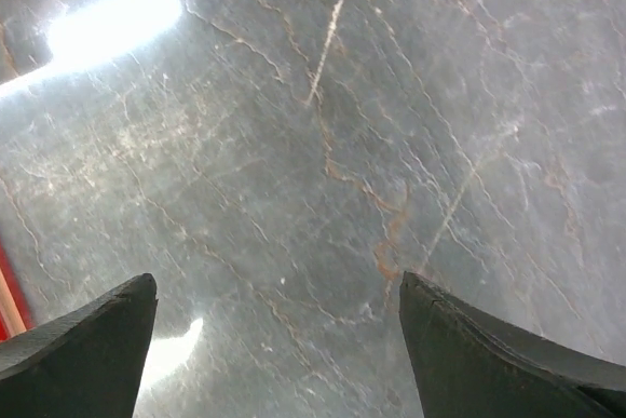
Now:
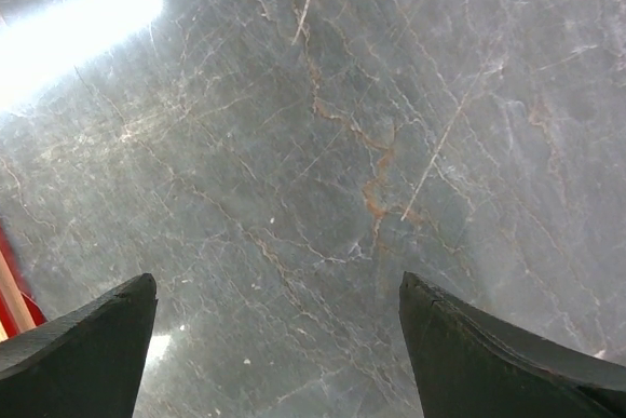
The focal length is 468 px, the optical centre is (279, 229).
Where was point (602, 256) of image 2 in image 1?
[622, 321]
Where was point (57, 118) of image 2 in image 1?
[75, 178]
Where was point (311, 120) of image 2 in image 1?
[323, 182]
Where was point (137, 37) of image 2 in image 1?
[153, 100]
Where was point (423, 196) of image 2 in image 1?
[436, 258]
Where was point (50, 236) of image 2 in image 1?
[65, 293]
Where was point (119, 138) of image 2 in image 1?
[133, 199]
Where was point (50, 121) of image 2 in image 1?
[67, 181]
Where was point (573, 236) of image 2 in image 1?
[591, 299]
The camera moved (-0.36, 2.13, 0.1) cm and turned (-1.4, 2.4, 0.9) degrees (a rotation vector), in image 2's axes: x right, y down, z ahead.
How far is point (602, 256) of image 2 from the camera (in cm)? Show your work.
In image 1: (622, 321)
Lens distortion: small
Corrected for the turn = (622, 321) rotated by (1.4, -2.4, -0.9) degrees = (593, 302)
Disparity in y = 302 - 256 = 46 px
Pixels from centre = 302 - 229 = 73 px
Depth = (focal length * move down - pixels from centre * move ahead) / disparity = (468 * 2.13 - 73 * 0.1) / 46 = (996.84 - 7.3) / 46 = 989.54 / 46 = 21.5 cm
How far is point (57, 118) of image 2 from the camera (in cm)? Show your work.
In image 1: (75, 178)
Lens distortion: small
Corrected for the turn = (75, 178) rotated by (1.4, -2.4, -0.9) degrees = (50, 169)
Disparity in y = 169 - 118 = 51 px
Pixels from centre = 169 - 229 = -60 px
Depth = (focal length * move down - pixels from centre * move ahead) / disparity = (468 * 2.13 - (-60) * 0.1) / 51 = (996.84 - (-6)) / 51 = 1002.84 / 51 = 19.7 cm
